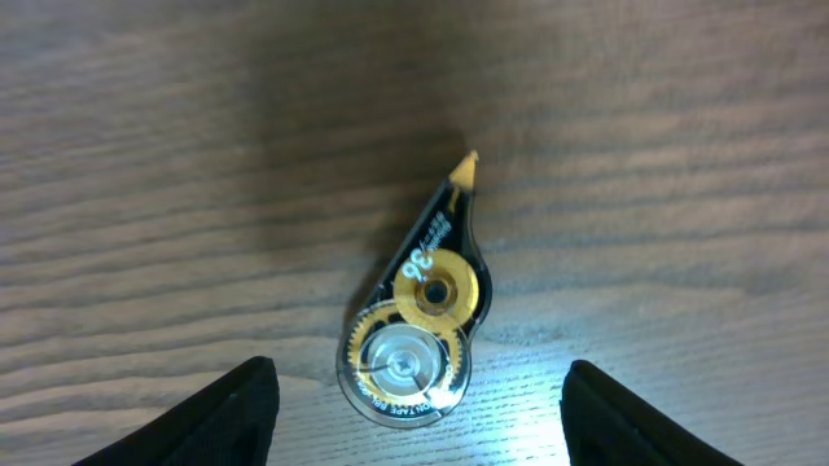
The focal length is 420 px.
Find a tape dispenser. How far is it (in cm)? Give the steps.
Location: (415, 322)
Edges: (387, 426), (458, 163)
Apparent span = √((458 − 387)² + (426 − 163)²) = 272 px
True span ≈ 9.5 cm
Depth = focal length × true span ÷ apparent span = 420 × 9.5 ÷ 272 = 14.7 cm
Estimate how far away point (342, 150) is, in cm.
14.9
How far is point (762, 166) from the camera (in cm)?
14.6
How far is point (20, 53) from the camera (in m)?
0.148
